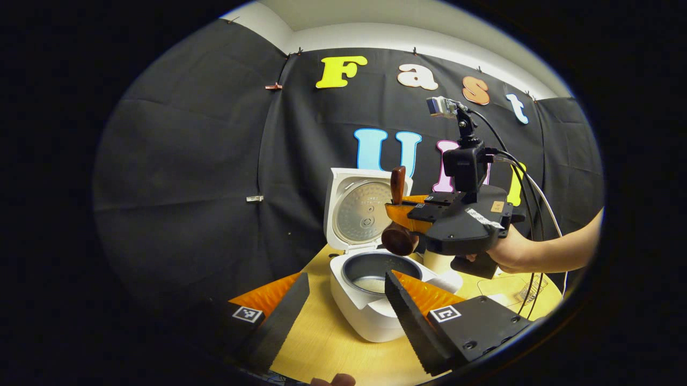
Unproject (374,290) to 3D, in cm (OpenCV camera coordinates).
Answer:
(9.0, 30.8, 41.7)

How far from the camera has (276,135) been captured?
33.37 inches

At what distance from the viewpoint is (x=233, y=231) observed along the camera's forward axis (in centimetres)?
69.5

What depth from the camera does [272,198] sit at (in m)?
0.89

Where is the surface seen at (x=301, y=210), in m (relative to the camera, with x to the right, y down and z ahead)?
(-0.221, 0.088, 0.885)

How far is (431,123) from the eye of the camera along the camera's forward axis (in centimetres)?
71.9

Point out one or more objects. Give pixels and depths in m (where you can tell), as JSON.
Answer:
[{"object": "cooker", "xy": [370, 316], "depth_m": 0.234}, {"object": "wall", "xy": [188, 188]}, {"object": "table", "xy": [322, 342]}]

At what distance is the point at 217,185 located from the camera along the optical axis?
0.60 m

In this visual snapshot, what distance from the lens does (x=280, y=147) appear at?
0.86m

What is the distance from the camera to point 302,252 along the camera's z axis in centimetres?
93.2

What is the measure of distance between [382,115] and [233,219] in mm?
939

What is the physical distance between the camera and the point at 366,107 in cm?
76.8

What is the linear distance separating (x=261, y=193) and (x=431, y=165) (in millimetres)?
901

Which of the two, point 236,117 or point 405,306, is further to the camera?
point 236,117

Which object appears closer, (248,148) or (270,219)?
(248,148)

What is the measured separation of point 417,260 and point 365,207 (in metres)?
0.48

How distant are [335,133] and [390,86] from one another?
1.443 ft

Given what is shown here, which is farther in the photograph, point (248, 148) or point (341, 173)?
point (248, 148)
